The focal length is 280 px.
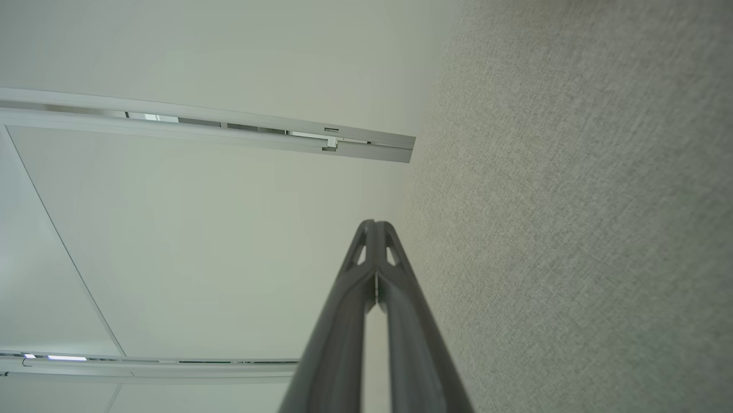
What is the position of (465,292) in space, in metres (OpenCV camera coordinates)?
(0.080, 0.072, 0.233)

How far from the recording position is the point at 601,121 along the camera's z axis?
0.430 ft

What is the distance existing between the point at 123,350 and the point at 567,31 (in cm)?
128.3

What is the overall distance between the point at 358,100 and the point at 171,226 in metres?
0.539

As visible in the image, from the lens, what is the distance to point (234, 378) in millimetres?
1002

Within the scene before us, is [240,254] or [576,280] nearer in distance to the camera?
[576,280]

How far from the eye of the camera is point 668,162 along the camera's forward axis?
104 mm

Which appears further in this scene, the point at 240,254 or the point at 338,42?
the point at 240,254

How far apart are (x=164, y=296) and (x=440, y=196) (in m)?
0.860

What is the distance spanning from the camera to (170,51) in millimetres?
509

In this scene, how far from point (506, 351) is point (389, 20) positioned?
1.911 feet

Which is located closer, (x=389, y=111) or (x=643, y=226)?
(x=643, y=226)

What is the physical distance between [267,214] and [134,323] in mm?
576

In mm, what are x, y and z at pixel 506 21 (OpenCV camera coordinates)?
(103, -137, 207)

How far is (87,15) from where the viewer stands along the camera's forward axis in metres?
0.464

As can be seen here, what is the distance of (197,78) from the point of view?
54.0 cm

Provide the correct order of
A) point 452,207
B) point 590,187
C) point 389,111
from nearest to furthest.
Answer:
point 590,187 → point 452,207 → point 389,111

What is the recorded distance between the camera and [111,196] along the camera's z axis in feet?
2.041

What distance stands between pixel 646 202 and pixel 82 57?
801 mm

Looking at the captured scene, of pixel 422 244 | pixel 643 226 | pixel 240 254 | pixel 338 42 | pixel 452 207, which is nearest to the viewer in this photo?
pixel 643 226

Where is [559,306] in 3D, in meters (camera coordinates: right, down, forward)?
(0.102, 0.054, 0.149)

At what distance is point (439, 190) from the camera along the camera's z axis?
0.968ft

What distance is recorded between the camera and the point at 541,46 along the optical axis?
0.560ft
